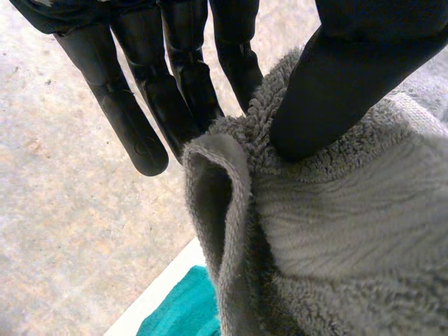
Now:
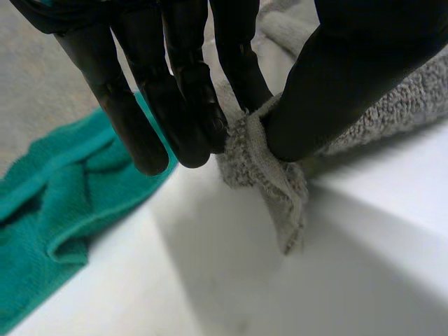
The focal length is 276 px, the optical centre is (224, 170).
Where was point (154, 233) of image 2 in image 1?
out of view
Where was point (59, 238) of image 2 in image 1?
out of view
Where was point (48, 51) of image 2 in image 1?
[114, 231]
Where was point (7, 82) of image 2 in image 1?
[84, 265]
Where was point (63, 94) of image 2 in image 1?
[126, 263]
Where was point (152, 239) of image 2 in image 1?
out of view
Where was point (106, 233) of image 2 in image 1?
out of view
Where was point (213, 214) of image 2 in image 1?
out of view
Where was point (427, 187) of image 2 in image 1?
out of view
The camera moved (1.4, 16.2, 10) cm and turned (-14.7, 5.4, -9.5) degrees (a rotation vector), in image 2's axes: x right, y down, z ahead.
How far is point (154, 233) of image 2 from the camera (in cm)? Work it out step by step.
In image 1: out of view, so can't triangulate
Estimated depth ~ 18.1 cm
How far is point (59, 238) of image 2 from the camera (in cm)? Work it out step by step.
In image 1: out of view, so can't triangulate
Estimated depth ~ 18.0 cm
